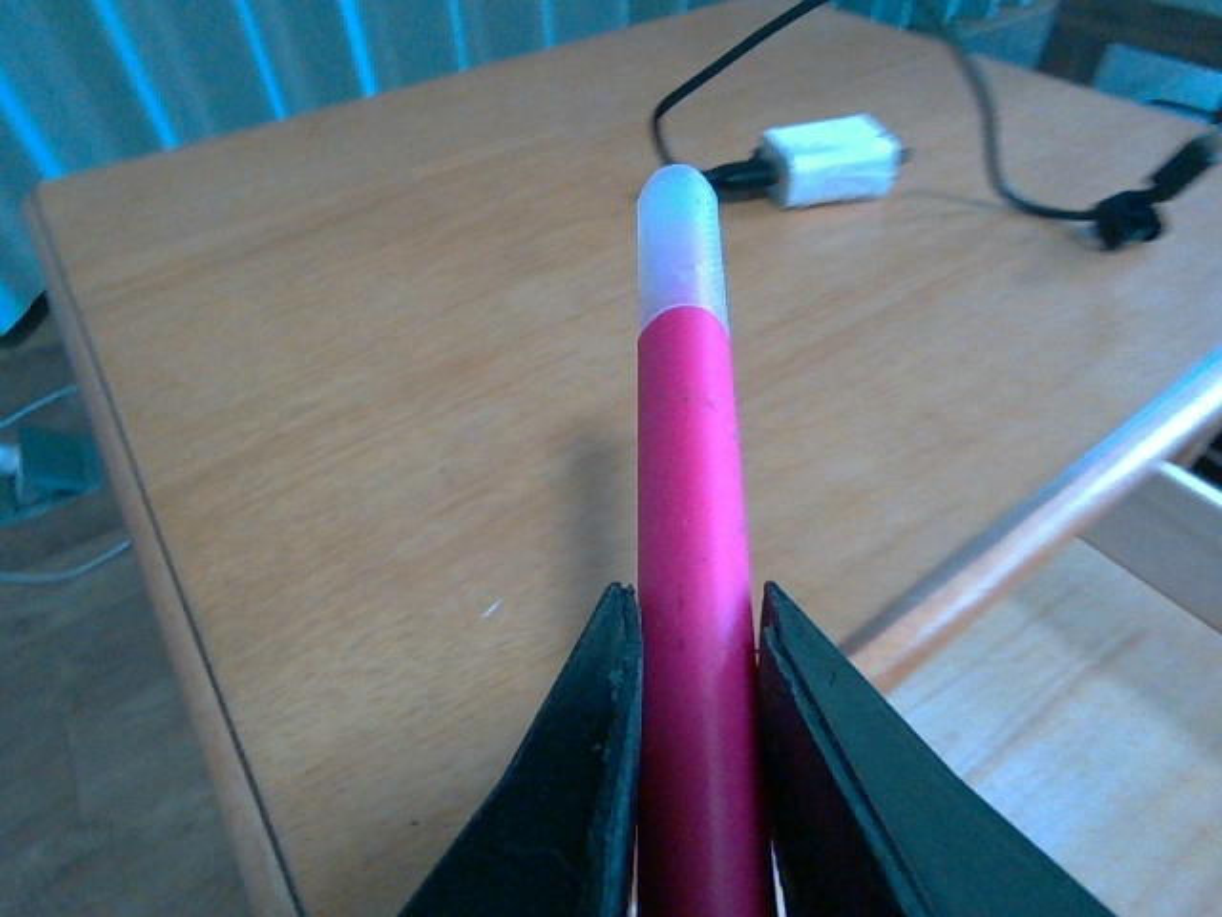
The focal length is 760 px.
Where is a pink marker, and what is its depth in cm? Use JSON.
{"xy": [701, 835], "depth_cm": 7.8}
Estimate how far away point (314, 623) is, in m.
0.189
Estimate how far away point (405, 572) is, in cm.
19.9
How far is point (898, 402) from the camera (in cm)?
23.2
